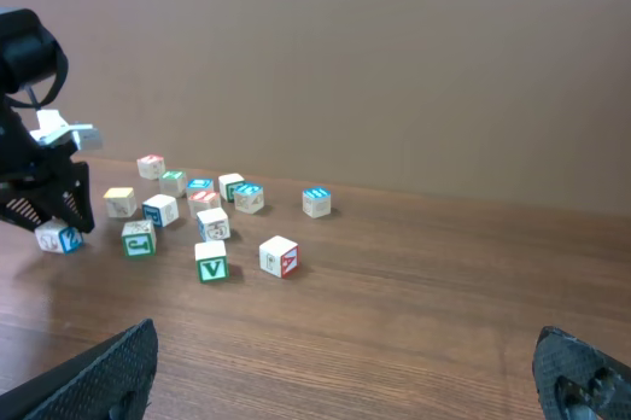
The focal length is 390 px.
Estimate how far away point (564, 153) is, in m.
0.544
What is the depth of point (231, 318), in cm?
35.2
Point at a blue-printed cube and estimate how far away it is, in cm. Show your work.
Position in the image: (58, 238)
Edge pixels: (39, 246), (75, 228)
Size in pixels = √((75 − 39)² + (246 − 228)²) = 40 px
Physical size ≈ 4.3 cm
Distance = focal length × physical size / size in pixels = 390 × 4.3 / 40 = 41.9 cm
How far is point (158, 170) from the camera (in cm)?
62.7
